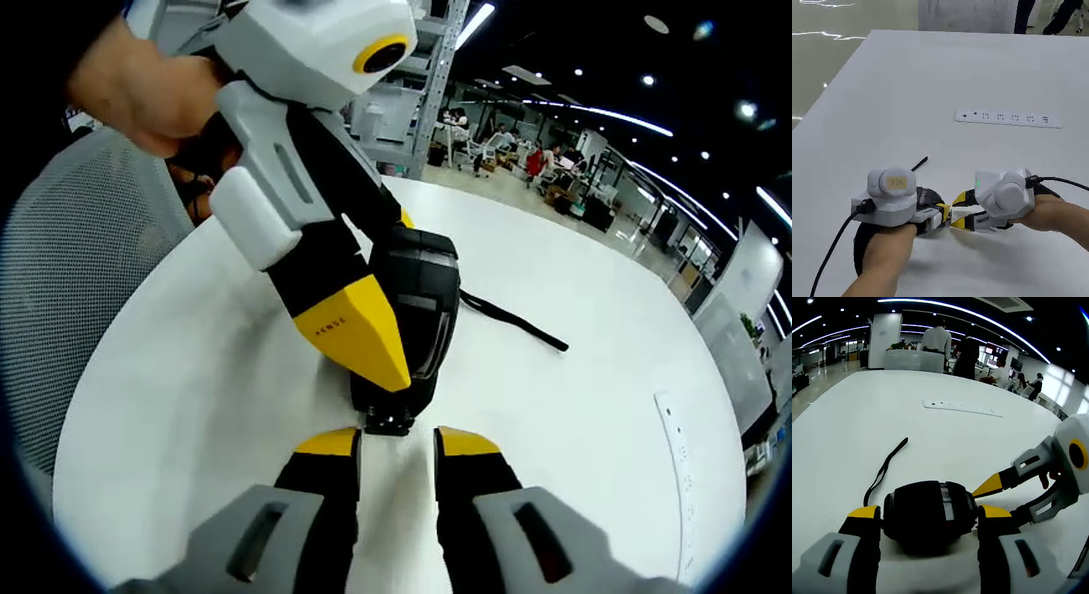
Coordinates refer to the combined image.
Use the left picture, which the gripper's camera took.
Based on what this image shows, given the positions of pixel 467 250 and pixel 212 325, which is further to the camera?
pixel 467 250

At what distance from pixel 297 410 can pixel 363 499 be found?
0.061 m

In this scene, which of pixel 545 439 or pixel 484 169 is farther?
pixel 484 169

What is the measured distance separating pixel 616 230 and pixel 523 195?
2.280m

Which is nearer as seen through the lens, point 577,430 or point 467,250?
point 577,430

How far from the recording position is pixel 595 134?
3618 mm

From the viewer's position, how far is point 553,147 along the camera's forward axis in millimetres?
4021

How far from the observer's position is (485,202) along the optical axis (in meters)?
0.459

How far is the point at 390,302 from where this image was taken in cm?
10.1

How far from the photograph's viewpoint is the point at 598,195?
3575 mm

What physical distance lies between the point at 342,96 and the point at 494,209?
1.314ft

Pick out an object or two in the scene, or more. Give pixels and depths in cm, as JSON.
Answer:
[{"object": "hook", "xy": [386, 425], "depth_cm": 12.3}]

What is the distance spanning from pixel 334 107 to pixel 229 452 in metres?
0.195

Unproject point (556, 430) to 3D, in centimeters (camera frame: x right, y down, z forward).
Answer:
(11.0, 8.8, 14.7)

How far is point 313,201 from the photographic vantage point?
2.95 inches

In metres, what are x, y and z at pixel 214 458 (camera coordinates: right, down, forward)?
(-0.099, 0.081, 0.095)

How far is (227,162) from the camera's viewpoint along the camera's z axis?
64 millimetres

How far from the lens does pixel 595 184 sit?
361.0 centimetres
